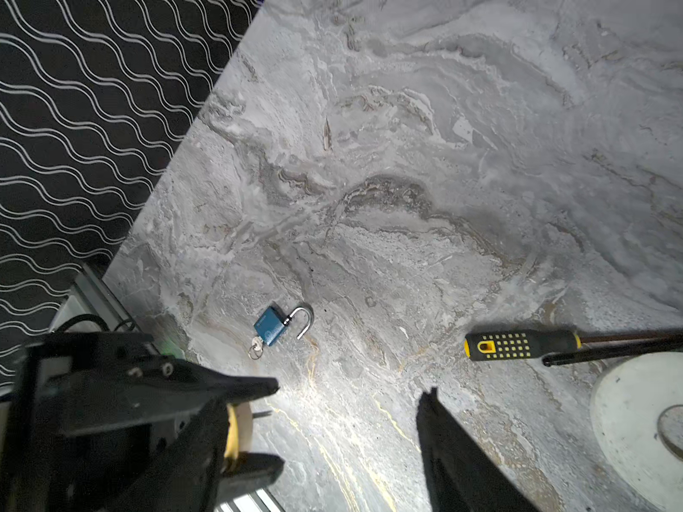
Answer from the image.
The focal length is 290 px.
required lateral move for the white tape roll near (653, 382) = right
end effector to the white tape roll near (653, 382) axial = 4.1 inches
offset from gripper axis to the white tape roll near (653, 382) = right 11.1 inches and down 4.5 inches
